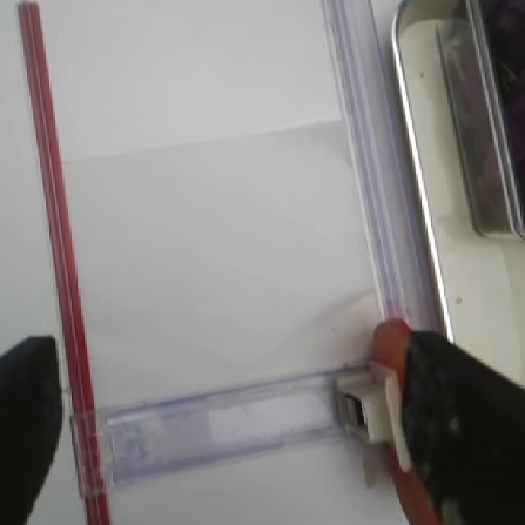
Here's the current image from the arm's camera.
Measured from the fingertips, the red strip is 19.2 cm away.
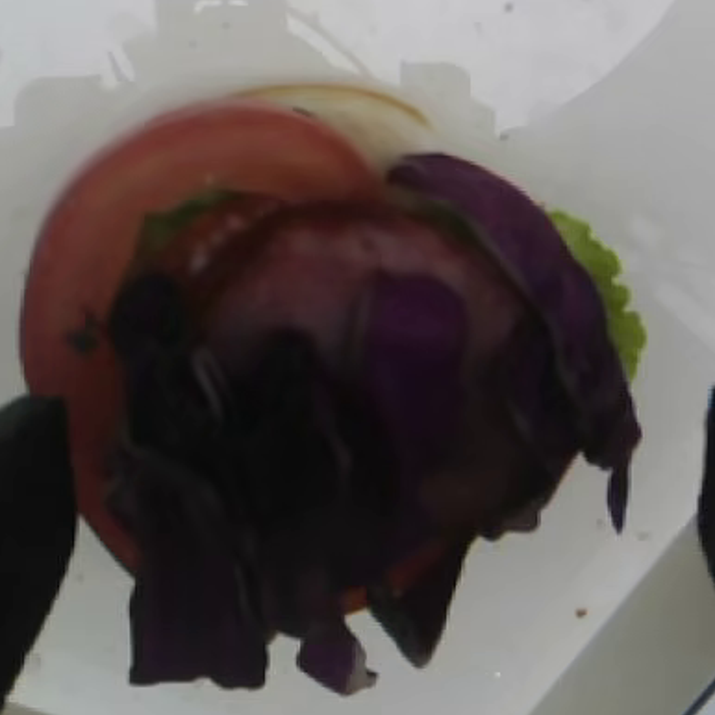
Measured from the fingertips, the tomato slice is 4.9 cm away.
